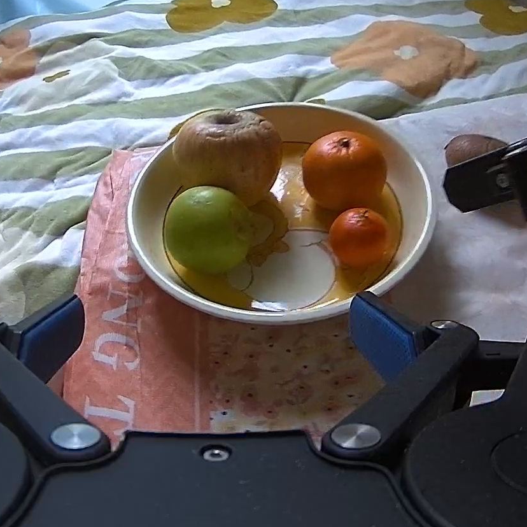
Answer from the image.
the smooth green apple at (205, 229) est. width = 53 millimeters
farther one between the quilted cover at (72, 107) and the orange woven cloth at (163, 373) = the quilted cover
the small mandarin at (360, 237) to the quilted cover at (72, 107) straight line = 730 millimeters
